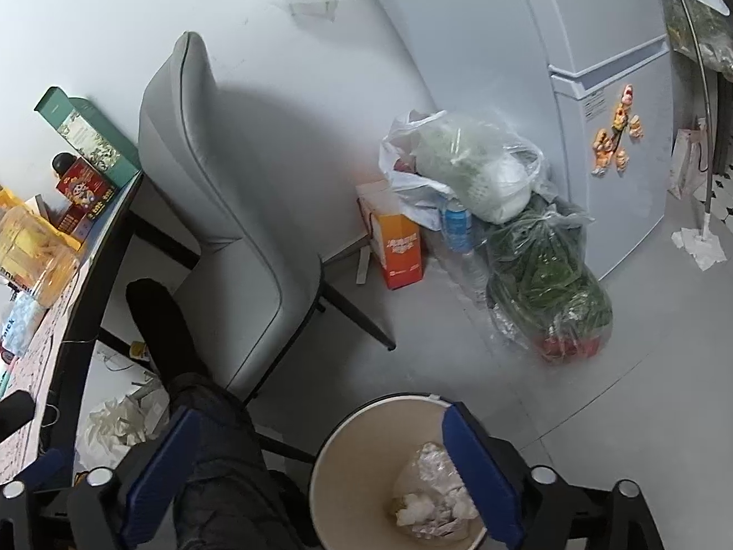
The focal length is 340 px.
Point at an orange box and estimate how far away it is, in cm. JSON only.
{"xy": [395, 238], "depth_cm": 88.4}
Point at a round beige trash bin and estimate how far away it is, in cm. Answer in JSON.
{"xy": [358, 467], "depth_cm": 47.6}
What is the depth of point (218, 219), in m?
0.80
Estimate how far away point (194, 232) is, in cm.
85.1
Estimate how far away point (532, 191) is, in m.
0.51
